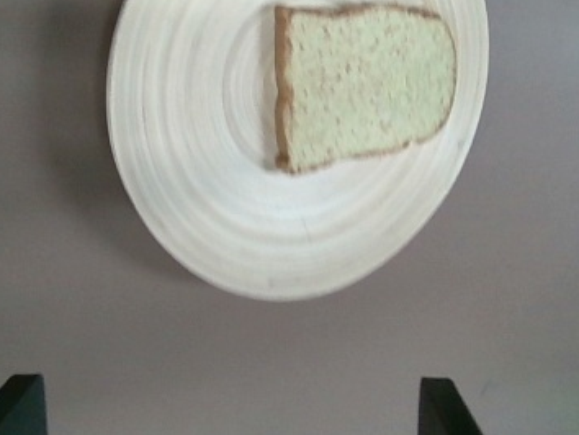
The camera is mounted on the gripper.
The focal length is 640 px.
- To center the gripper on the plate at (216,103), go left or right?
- Looks like left.
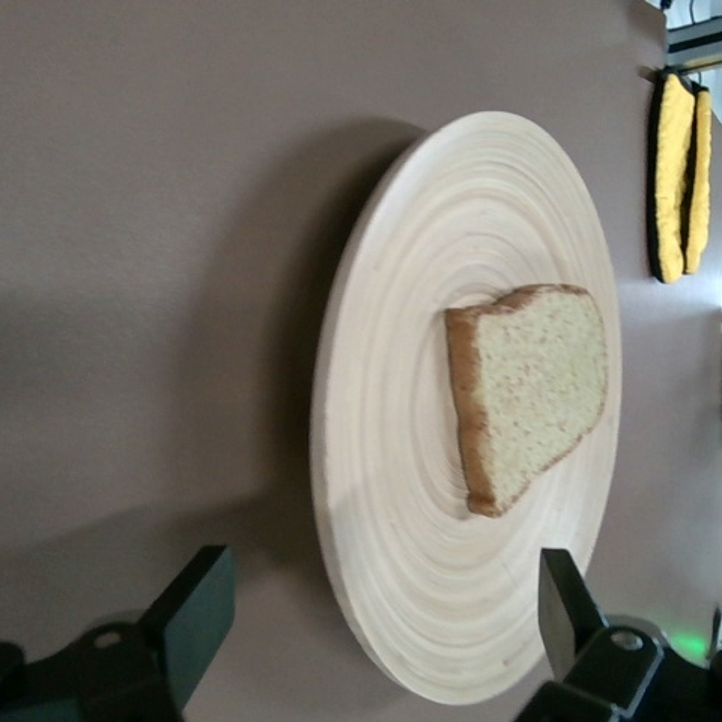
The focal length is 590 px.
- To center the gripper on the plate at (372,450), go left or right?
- Looks like left.
